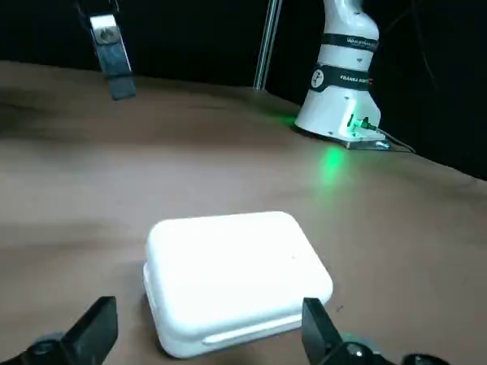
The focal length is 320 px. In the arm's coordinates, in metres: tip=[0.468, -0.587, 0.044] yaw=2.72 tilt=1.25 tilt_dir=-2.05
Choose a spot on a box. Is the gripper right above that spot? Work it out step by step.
Box: pixel (236, 272)
Spot straight below the gripper: (209, 318)
Error right in the picture ≈ 0.013 m
Error up in the picture ≈ 0.025 m
Picture right, in the arm's axes = (cos(yaw), sin(yaw)) = (cos(2.72), sin(2.72)) = (-0.912, 0.409)
Picture up, in the arm's axes = (-sin(yaw), cos(yaw)) = (-0.409, -0.912)
Move = error right × picture right + error up × picture up = 0.013 × (-0.912, 0.409) + 0.025 × (-0.409, -0.912) = (-0.022, -0.017) m
Target = tip + move = (0.468, -0.587) + (-0.022, -0.017) = (0.446, -0.604) m
Length of the move = √((-0.022)² + (-0.017)²) = 0.028 m
Lined up (within 0.02 m)? 0.028 ≥ 0.02, so no
